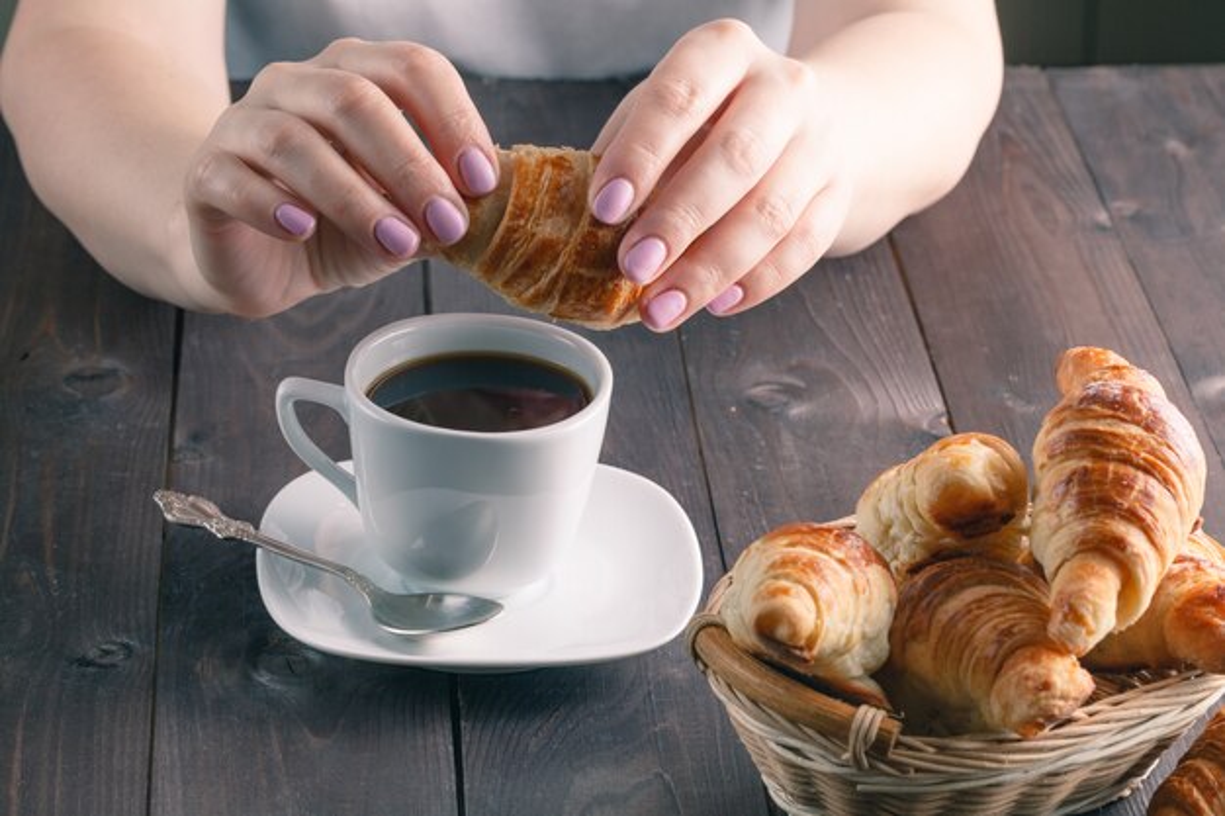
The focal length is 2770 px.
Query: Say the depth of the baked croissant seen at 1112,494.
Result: 85.9 cm.
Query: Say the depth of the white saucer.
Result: 95.0 cm.
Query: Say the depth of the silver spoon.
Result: 95.1 cm.
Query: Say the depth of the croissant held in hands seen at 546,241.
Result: 92.6 cm.
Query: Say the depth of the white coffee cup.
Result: 92.2 cm.
